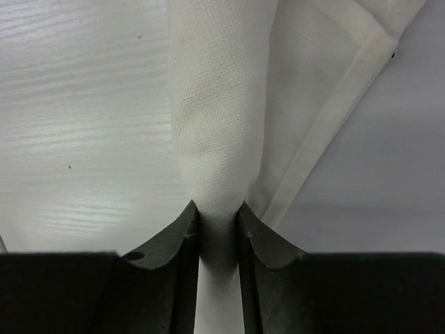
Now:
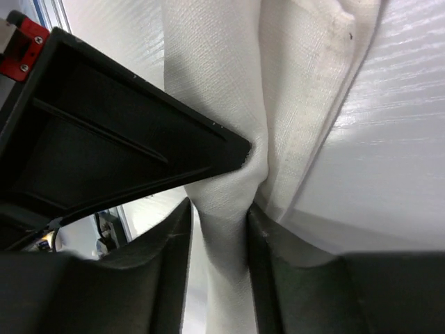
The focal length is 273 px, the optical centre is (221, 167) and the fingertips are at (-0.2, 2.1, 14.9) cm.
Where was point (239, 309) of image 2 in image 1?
[226, 310]
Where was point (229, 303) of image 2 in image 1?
[217, 303]
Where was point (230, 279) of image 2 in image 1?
[219, 280]
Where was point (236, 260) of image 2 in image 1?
[226, 261]
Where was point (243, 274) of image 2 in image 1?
[231, 275]
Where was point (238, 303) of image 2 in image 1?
[225, 304]
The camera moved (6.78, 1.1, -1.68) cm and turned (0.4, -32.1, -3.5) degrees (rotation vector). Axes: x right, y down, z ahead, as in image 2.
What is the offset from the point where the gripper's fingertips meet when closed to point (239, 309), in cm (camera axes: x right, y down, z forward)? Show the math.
In image 1: (226, 310)
Lens distortion: small
With the camera's turn undone = (226, 310) rotated by (-0.4, 32.1, 3.5) degrees = (388, 344)
Disparity in x = 388 − 239 = 149 px
Pixels from centre = 388 − 221 = 167 px
Depth = (focal length × move right − pixels from centre × move ahead) ÷ disparity = (273 × 6.78 − 167 × (-1.68)) ÷ 149 = (1850.94 − (-280.56)) ÷ 149 = 2131.5 ÷ 149 = 14.3 cm
Right of the camera = (x − centre x) × depth ÷ focal length = (239 − 221) × 14.3 ÷ 273 = 0.9 cm
Down from the camera = (y − centre y) × depth ÷ focal length = (309 − 167) × 14.3 ÷ 273 = 7.4 cm
From the fingertips = (right, down, depth) − fingertips = (0.9, 7.4, 14.3) − (-0.2, 2.1, 14.9) = (1.1, 5.3, -0.6) cm
Between the fingers? no
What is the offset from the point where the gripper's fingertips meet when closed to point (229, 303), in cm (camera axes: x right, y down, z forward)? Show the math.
In image 1: (217, 303)
Lens distortion: small
With the camera's turn undone = (217, 303) rotated by (-0.4, 32.1, 3.5) degrees = (376, 332)
Disparity in x = 376 − 229 = 147 px
Pixels from centre = 376 − 221 = 155 px
Depth = (focal length × move right − pixels from centre × move ahead) ÷ disparity = (273 × 6.78 − 155 × (-1.68)) ÷ 147 = (1850.94 − (-260.4)) ÷ 147 = 2111.34 ÷ 147 = 14.4 cm
Right of the camera = (x − centre x) × depth ÷ focal length = (229 − 221) × 14.4 ÷ 273 = 0.4 cm
Down from the camera = (y − centre y) × depth ÷ focal length = (303 − 167) × 14.4 ÷ 273 = 7.2 cm
From the fingertips = (right, down, depth) − fingertips = (0.4, 7.2, 14.4) − (-0.2, 2.1, 14.9) = (0.6, 5.1, -0.5) cm
Between the fingers? no
